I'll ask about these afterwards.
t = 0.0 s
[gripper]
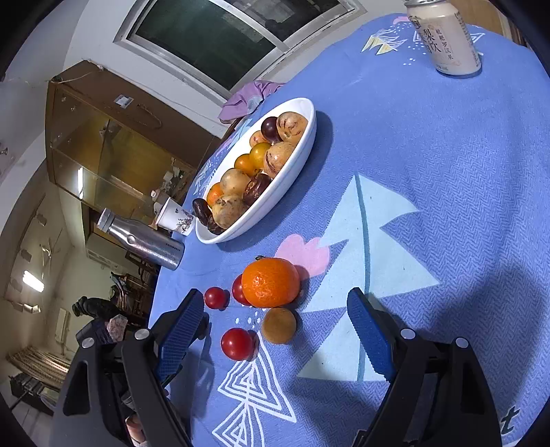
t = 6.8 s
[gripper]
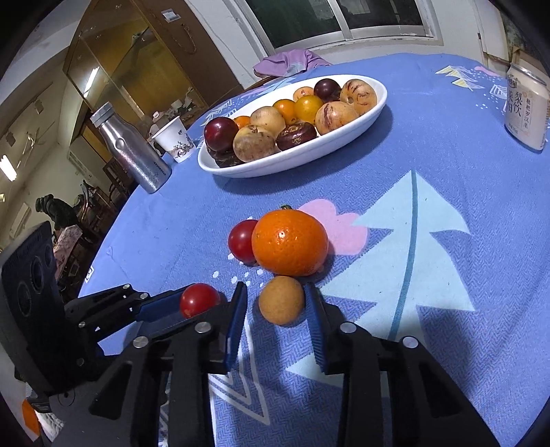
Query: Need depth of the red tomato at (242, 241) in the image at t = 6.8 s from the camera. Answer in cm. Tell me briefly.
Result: It's roughly 14.2 cm from the lens.
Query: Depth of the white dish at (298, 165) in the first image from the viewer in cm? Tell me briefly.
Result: It's roughly 20.3 cm from the lens.
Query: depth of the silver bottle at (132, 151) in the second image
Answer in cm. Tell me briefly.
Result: Estimated at 30.5 cm.
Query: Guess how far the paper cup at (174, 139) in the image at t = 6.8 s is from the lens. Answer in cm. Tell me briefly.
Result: Roughly 35.3 cm.
